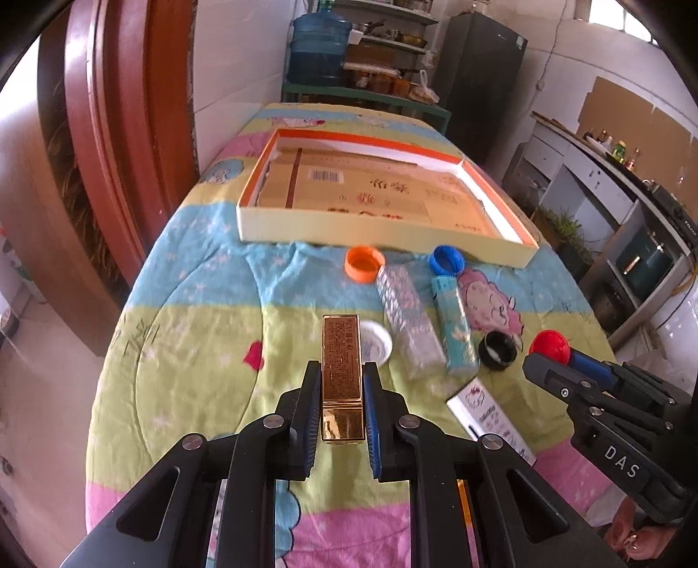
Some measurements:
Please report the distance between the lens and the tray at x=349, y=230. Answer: It's about 0.210 m away.
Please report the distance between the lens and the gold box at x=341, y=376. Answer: It's about 0.107 m away.
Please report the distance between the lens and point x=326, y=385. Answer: It's about 0.104 m away.
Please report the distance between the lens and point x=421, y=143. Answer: It's about 0.493 m away.
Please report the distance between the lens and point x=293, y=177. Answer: It's about 0.275 m away.
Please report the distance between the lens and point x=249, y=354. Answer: It's about 0.151 m away.
